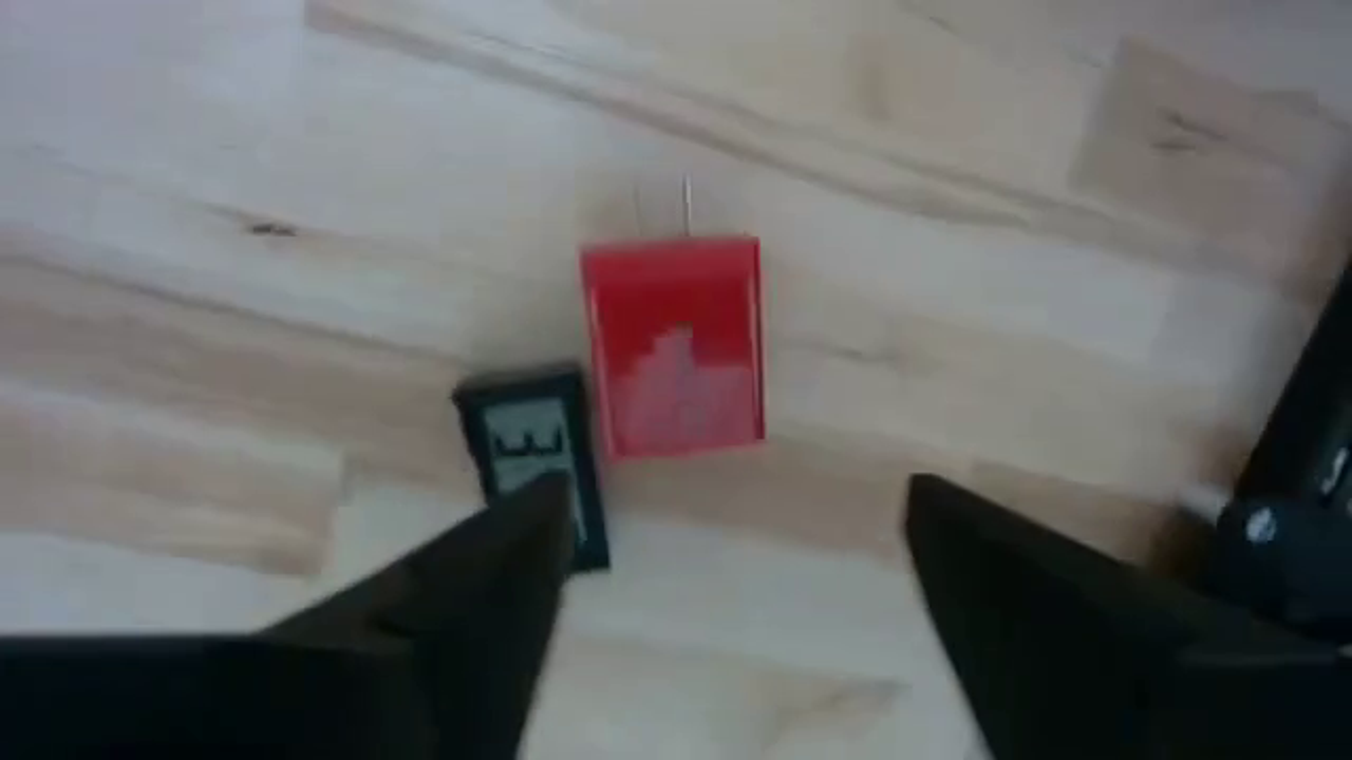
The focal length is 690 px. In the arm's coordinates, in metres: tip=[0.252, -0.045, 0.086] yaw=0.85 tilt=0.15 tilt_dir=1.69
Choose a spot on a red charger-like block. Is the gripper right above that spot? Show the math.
Red charger-like block: pixel (672, 288)
Spot straight below the gripper: (677, 362)
Error right in the image ≈ -0.005 m
Error up in the image ≈ 0.027 m
Image right, in the arm's axes = (cos(yaw), sin(yaw)) = (cos(0.85), sin(0.85)) = (0.660, 0.751)
Image up, in the arm's axes = (-sin(yaw), cos(yaw)) = (-0.751, 0.660)
Move = error right * image right + error up * image up = -0.005 * (0.660, 0.751) + 0.027 * (-0.751, 0.660) = (-0.024, 0.014) m
New position = tip + move = (0.252, -0.045) + (-0.024, 0.014) = (0.228, -0.031) m
Length of the move = sqrt((-0.024)^2 + 0.014^2) = 0.028 m
Lined up (within 0.02 m)? 0.028 >= 0.02, so no
